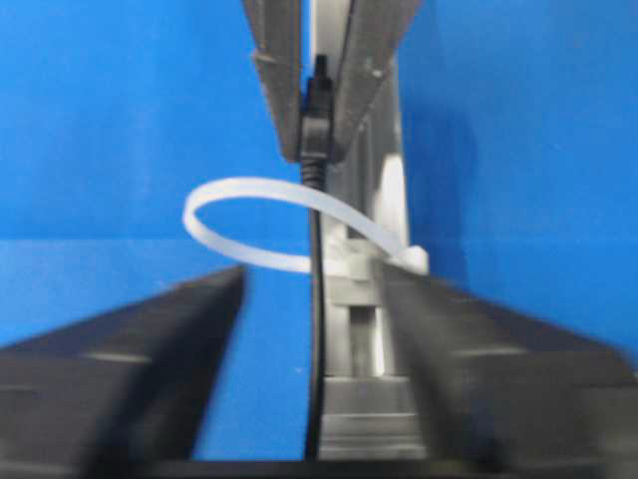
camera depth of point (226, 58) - 0.265 m.
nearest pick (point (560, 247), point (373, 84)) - Point (373, 84).
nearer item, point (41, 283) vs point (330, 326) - Point (330, 326).
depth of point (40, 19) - 0.280 m.
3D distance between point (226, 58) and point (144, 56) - 0.035 m.
